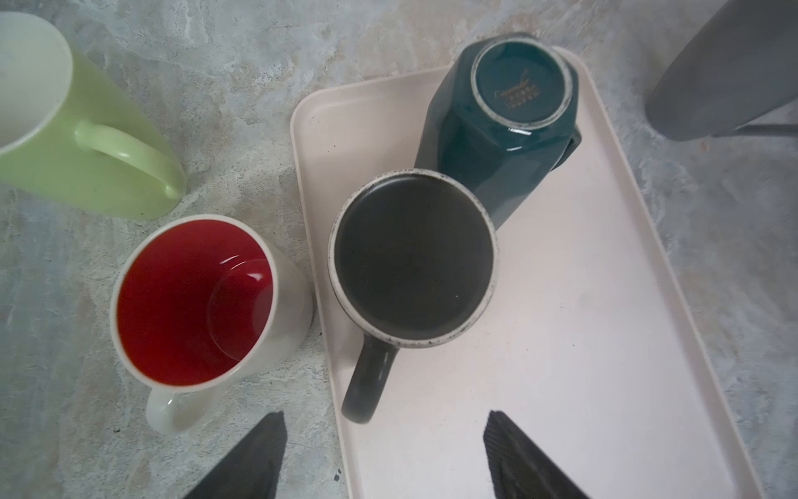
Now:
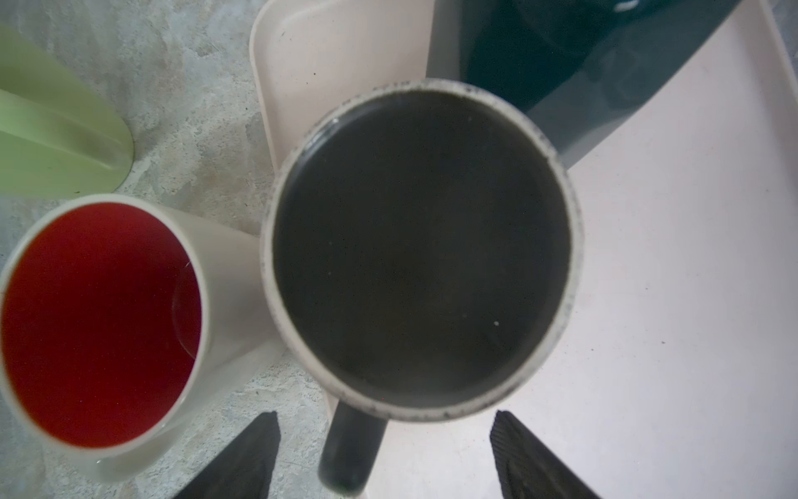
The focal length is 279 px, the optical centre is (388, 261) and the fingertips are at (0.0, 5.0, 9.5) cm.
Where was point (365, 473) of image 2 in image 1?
[373, 404]
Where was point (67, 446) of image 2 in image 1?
[150, 380]
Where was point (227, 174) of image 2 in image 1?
[261, 209]
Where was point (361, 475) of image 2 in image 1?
[371, 404]
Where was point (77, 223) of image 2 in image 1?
[187, 231]
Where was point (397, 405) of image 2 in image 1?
[403, 338]
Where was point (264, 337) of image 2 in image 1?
[293, 326]
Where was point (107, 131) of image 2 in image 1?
[174, 171]
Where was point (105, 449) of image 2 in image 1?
[177, 387]
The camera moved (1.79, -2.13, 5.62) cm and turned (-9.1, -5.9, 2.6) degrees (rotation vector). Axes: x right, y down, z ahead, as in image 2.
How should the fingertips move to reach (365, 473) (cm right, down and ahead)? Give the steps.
Match in image 1: (373, 404)
Lens distortion: small
With the camera's turn undone = (373, 404) rotated by (9.1, 5.9, -2.6) degrees = (407, 352)
Parallax in y = 352 - 473 = -121 px
Pixels from centre = 352 - 261 = 91 px
Depth = (focal length * move down - pixels from centre * move ahead) / parallax = (279 * (-2.13) - 91 * 5.62) / (-121) = (-594.27 - 511.42) / (-121) = -1105.69 / (-121) = 9.1 cm
Right of the camera ≈ -0.7 cm
Down from the camera ≈ 6.5 cm
Offset = (right, down, depth) - fingertips = (-0.7, 6.5, 9.1) - (0.0, 5.0, 9.5) = (-0.7, 1.5, -0.4) cm
Between the fingers? maybe
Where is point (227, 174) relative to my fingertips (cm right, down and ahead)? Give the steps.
Match in image 1: (261, 209)
Lens distortion: small
With the camera's turn undone = (261, 209) rotated by (9.1, 5.9, -2.6) degrees = (287, 170)
Parallax in x = 287 - 227 = 60 px
Pixels from centre = 287 - 388 = -101 px
Depth = (focal length * move right - pixels from centre * move ahead) / parallax = (279 * 1.79 - (-101) * 5.62) / 60 = (499.41 - (-567.62)) / 60 = 1067.03 / 60 = 17.8 cm
Right of the camera ≈ -10.3 cm
Down from the camera ≈ -5.2 cm
Offset = (right, down, depth) - fingertips = (-10.3, -5.2, 17.8) - (0.0, 5.0, 9.5) = (-10.3, -10.2, 8.3) cm
Between the fingers? no
